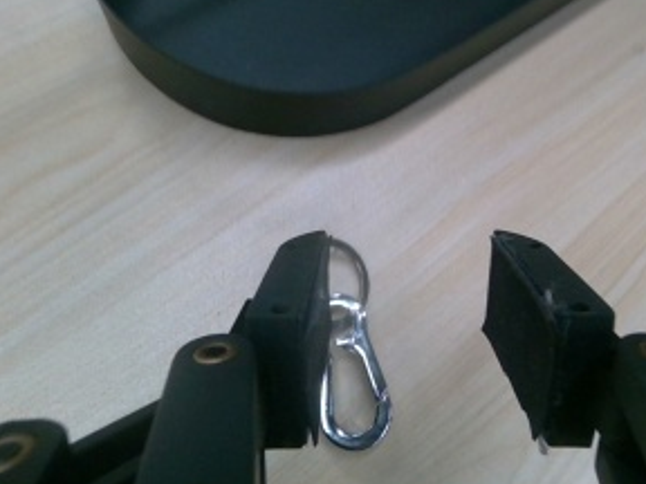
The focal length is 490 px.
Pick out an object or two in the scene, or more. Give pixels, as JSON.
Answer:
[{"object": "key ring", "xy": [346, 352]}]

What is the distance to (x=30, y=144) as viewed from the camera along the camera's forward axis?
0.572 feet

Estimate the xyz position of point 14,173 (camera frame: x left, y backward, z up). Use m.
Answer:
(0.103, -0.171, 0.023)

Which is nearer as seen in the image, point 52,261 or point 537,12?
point 52,261

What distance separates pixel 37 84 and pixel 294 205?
10.2 cm

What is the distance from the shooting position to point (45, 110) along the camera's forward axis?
0.586ft

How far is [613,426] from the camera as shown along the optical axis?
69 mm

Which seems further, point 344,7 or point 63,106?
point 344,7

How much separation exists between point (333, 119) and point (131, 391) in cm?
11.0

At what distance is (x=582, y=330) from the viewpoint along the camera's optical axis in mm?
70

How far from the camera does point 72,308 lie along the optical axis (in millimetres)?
160

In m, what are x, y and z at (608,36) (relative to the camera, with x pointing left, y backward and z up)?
(-0.132, -0.213, 0.095)

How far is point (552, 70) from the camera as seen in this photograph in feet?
0.668

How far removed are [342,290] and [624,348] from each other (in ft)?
0.351

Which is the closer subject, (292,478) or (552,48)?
(292,478)

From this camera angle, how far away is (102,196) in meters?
0.171

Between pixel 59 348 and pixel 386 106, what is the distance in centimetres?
13.5

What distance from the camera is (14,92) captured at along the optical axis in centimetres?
18.0
